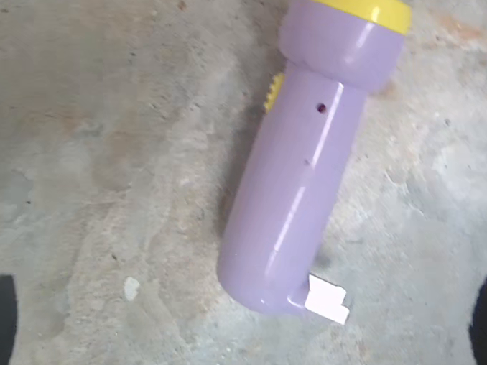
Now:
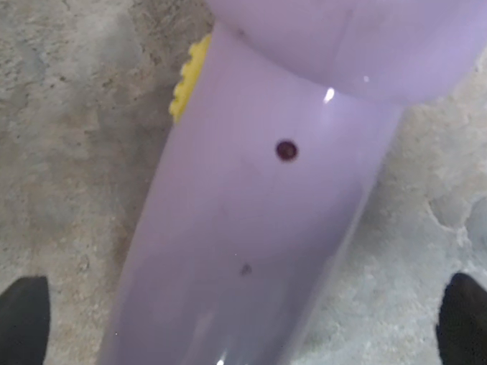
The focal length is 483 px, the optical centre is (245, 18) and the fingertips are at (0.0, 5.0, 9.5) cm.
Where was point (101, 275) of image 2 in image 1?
[210, 221]
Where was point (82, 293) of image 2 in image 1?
[198, 234]
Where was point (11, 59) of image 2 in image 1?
[171, 95]
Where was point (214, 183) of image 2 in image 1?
[290, 127]
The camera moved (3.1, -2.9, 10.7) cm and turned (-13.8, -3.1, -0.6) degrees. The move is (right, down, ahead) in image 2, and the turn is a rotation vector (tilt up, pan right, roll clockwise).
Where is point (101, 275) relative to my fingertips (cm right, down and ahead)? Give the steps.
Same point in image 1: (210, 221)
Lens distortion: small
Corrected for the turn = (210, 221) rotated by (13.8, 3.1, 0.6) degrees = (236, 94)
Parallax in y = 94 - 275 = -181 px
Pixels from centre = 94 - 18 = 76 px
Depth = (focal length * move down - pixels from centre * move ahead) / parallax = (483 * (-2.9) - 76 * 10.7) / (-181) = (-1400.7 - 813.2) / (-181) = -2213.9 / (-181) = 12.2 cm
Right of the camera: about -3.6 cm
Down from the camera: about 6.1 cm
Offset = (right, down, depth) - fingertips = (-3.6, 6.1, 12.2) - (0.0, 5.0, 9.5) = (-3.6, 1.1, 2.7) cm
Between the fingers? no
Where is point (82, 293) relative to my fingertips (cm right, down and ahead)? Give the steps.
Same point in image 1: (198, 234)
Lens distortion: small
Corrected for the turn = (198, 234) rotated by (13.8, 3.1, 0.6) degrees = (225, 105)
Parallax in y = 105 - 293 = -188 px
Pixels from centre = 105 - 18 = 87 px
Depth = (focal length * move down - pixels from centre * move ahead) / parallax = (483 * (-2.9) - 87 * 10.7) / (-188) = (-1400.7 - 930.9) / (-188) = -2331.6 / (-188) = 12.4 cm
Right of the camera: about -4.2 cm
Down from the camera: about 6.6 cm
Offset = (right, down, depth) - fingertips = (-4.2, 6.6, 12.4) - (0.0, 5.0, 9.5) = (-4.2, 1.6, 2.9) cm
Between the fingers? no
